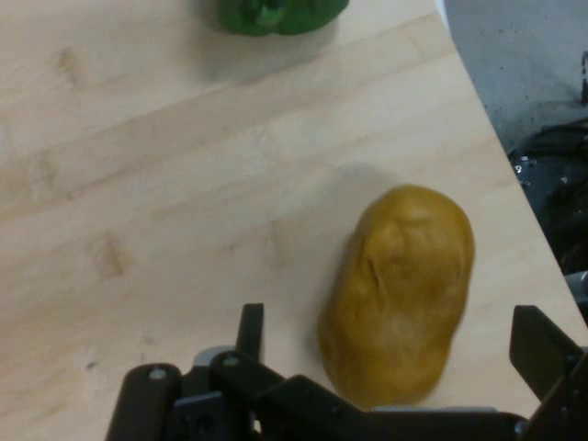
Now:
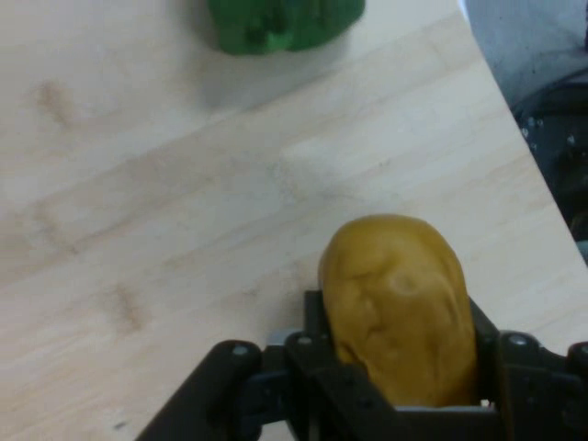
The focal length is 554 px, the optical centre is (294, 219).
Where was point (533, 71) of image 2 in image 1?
[531, 119]
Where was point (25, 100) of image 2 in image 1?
[41, 62]
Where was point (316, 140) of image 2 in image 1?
[301, 113]
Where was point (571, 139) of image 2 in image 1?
[564, 179]
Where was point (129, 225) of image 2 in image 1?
[123, 177]
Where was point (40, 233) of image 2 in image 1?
[42, 179]
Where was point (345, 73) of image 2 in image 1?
[332, 57]
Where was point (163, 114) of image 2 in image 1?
[164, 81]
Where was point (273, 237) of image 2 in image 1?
[255, 198]
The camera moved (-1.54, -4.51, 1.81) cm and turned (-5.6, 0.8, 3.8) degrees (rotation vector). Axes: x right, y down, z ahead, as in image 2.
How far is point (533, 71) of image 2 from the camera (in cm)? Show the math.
In image 1: (531, 119)
Lens distortion: small
Without the rotation = (531, 119) rotated by (5.6, -0.8, -3.8) degrees = (518, 47)
Parallax in y = 47 - 71 = -24 px
Pixels from centre = 47 - 219 = -172 px
Depth = (focal length * move down - pixels from centre * move ahead) / parallax = (554 * (-4.51) - (-172) * 1.81) / (-24) = (-2498.54 - (-311.32)) / (-24) = -2187.22 / (-24) = 91.1 cm
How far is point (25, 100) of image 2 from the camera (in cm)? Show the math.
In image 1: (41, 62)
Lens distortion: small
Without the rotation = (41, 62) rotated by (5.6, -0.8, -3.8) degrees = (11, 19)
Parallax in y = 19 - 100 = -81 px
Pixels from centre = 19 - 219 = -200 px
Depth = (focal length * move down - pixels from centre * move ahead) / parallax = (554 * (-4.51) - (-200) * 1.81) / (-81) = (-2498.54 - (-362)) / (-81) = -2136.54 / (-81) = 26.4 cm
